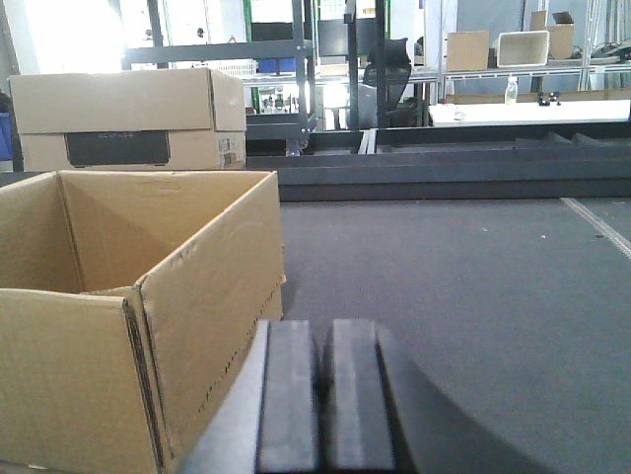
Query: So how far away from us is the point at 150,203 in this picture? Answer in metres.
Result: Around 0.632 m
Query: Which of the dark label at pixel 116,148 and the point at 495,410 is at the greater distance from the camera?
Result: The dark label at pixel 116,148
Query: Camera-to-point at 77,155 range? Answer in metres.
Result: Around 1.141 m
